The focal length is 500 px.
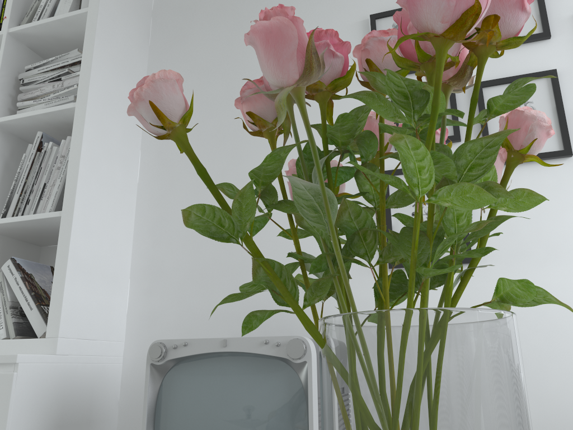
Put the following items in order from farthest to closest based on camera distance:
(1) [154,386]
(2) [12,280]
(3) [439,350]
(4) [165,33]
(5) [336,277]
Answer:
(4) [165,33] > (2) [12,280] > (1) [154,386] > (5) [336,277] > (3) [439,350]

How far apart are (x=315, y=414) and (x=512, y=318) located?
77 cm

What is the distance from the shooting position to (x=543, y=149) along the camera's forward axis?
1415mm

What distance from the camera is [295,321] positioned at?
151cm

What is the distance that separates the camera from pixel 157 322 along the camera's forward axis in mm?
1660

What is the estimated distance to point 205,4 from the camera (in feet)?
6.53

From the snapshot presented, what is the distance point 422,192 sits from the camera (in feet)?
1.10

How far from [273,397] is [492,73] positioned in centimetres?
116

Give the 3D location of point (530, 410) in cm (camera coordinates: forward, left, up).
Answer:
(126, -62, -49)

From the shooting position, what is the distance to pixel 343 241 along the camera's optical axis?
0.55 m

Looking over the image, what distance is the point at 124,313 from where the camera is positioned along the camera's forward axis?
169 centimetres

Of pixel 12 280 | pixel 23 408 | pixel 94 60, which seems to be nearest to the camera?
pixel 23 408

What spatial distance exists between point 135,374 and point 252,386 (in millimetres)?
682

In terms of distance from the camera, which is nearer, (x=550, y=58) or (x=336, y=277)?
(x=336, y=277)

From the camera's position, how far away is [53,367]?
4.50 ft

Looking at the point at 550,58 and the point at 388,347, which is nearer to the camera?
the point at 388,347

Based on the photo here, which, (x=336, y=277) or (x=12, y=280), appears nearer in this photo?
(x=336, y=277)

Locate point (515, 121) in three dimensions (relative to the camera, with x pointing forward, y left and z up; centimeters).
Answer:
(52, -24, 10)

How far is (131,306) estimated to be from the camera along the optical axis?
171 cm

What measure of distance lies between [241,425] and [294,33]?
37.5 inches

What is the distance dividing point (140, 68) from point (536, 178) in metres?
1.47

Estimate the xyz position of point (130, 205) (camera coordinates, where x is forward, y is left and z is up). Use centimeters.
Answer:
(179, 56, 3)

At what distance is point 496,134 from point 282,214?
4.19 ft
